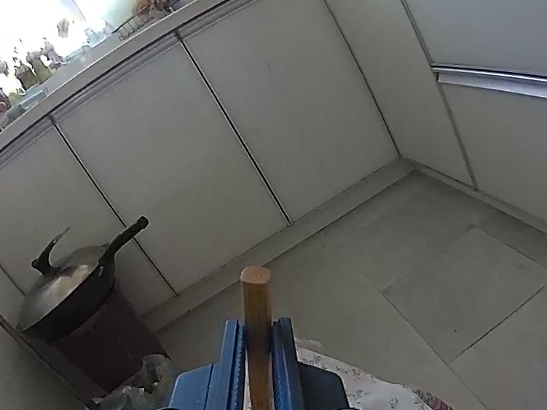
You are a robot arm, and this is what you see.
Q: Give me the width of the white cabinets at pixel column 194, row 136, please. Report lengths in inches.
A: Roughly 15.8 in
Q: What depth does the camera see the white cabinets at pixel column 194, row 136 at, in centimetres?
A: Roughly 120.3 cm
